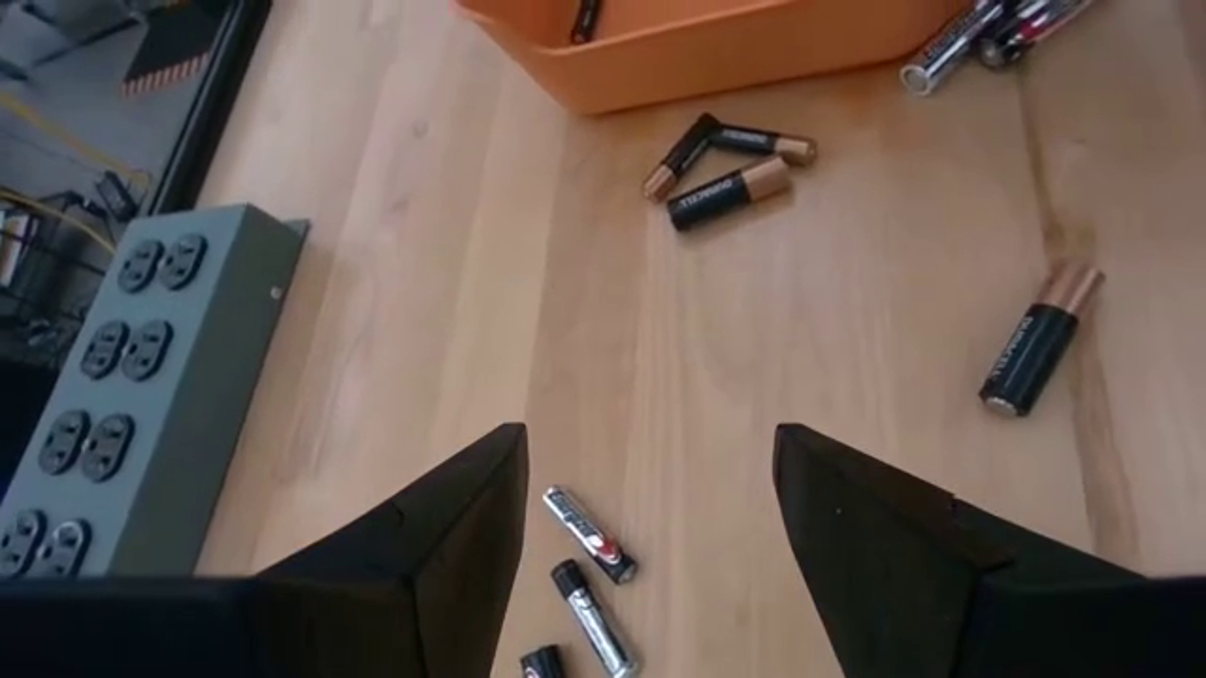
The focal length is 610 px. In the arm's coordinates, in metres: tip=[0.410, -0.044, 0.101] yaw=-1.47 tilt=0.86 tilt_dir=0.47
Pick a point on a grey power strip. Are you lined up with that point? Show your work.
Grey power strip: at (110, 500)
Where the gripper would land, going straight down: (767, 529)
Gap right in the image ≈ -0.293 m
Gap up in the image ≈ 0.025 m
Image right, in the arm's axes = (cos(yaw), sin(yaw)) = (cos(-1.47), sin(-1.47)) = (0.101, -0.995)
Image up, in the arm's axes = (-sin(yaw), cos(yaw)) = (0.995, 0.101)
Move = gap right × image right + gap up × image up = -0.293 × (0.101, -0.995) + 0.025 × (0.995, 0.101) = (-0.005, 0.294) m
Goal = tip + move = (0.410, -0.044) + (-0.005, 0.294) = (0.405, 0.250) m
Distance to move = √((-0.005)² + 0.294²) = 0.294 m
Lined up (within 0.02 m)? 0.294 ≥ 0.02, so no
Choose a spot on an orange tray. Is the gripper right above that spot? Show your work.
Orange tray: at (675, 48)
Where the gripper would land, going straight down: (767, 529)
Gap right in the image ≈ -0.007 m
Gap up in the image ≈ 0.175 m
Image right, in the arm's axes = (cos(yaw), sin(yaw)) = (cos(-1.47), sin(-1.47)) = (0.101, -0.995)
Image up, in the arm's axes = (-sin(yaw), cos(yaw)) = (0.995, 0.101)
Move = gap right × image right + gap up × image up = -0.007 × (0.101, -0.995) + 0.175 × (0.995, 0.101) = (0.173, 0.025) m
Goal = tip + move = (0.410, -0.044) + (0.173, 0.025) = (0.583, -0.019) m
Distance to move = √(0.173² + 0.025²) = 0.175 m
Lined up (within 0.02 m)? 0.175 ≥ 0.02, so no
